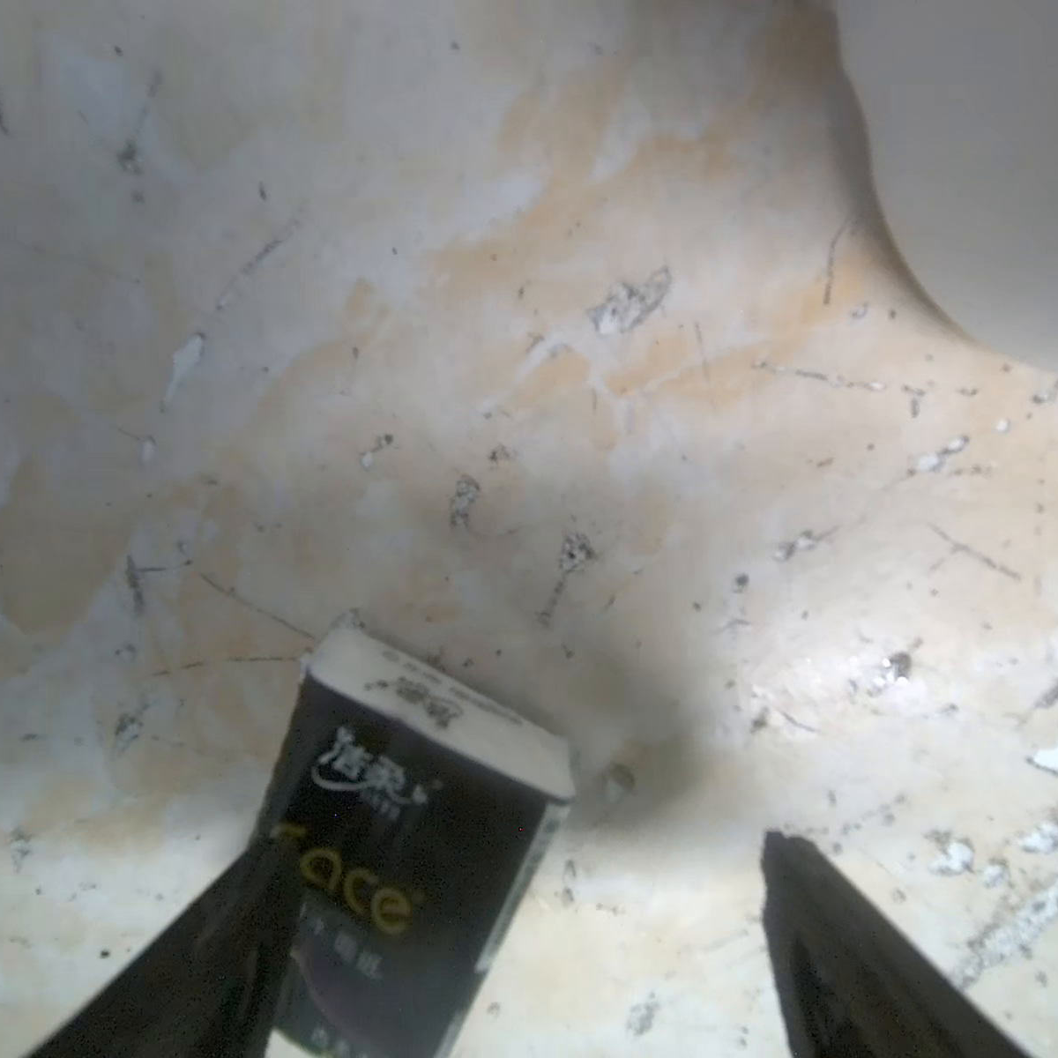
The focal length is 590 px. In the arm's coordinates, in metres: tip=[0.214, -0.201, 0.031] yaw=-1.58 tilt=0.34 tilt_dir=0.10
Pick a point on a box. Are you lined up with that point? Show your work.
Box: at (418, 791)
Spot straight below the gripper: (542, 865)
Error right in the image ≈ -0.019 m
Error up in the image ≈ 0.014 m
Image right, in the arm's axes = (cos(yaw), sin(yaw)) = (cos(-1.58), sin(-1.58)) = (-0.009, -1.000)
Image up, in the arm's axes = (-sin(yaw), cos(yaw)) = (1.000, -0.009)
Move = error right * image right + error up * image up = -0.019 * (-0.009, -1.000) + 0.014 * (1.000, -0.009) = (0.014, 0.019) m
Goal = tip + move = (0.214, -0.201) + (0.014, 0.019) = (0.228, -0.182) m
Distance to move = sqrt(0.014^2 + 0.019^2) = 0.024 m
Lined up (within 0.02 m)? 0.024 >= 0.02, so no
